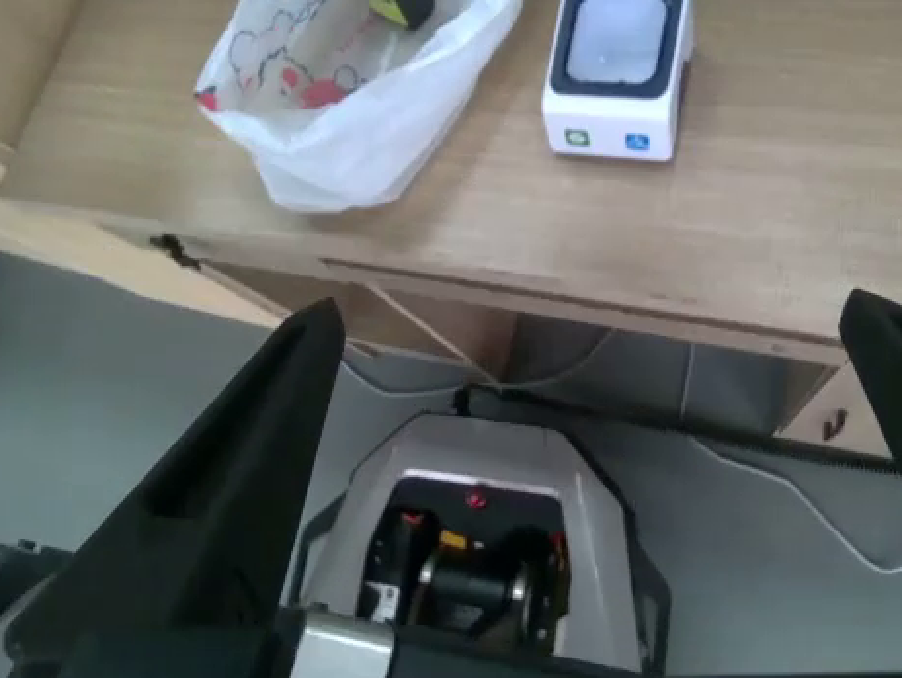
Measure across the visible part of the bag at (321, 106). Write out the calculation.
Physical size: about 19.5 cm
Opposite edges: (202, 106), (463, 106)
Size in pixels = 463 - 202 = 261 px
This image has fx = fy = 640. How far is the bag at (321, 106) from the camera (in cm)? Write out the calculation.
Depth = focal length * physical size / size in pixels = 640 * 19.5 / 261 = 47.8 cm
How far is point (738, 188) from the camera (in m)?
0.468
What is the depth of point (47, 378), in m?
1.492
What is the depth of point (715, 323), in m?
0.484
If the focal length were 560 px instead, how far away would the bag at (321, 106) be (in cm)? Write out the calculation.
Depth = focal length * physical size / size in pixels = 560 * 19.5 / 261 = 41.8 cm
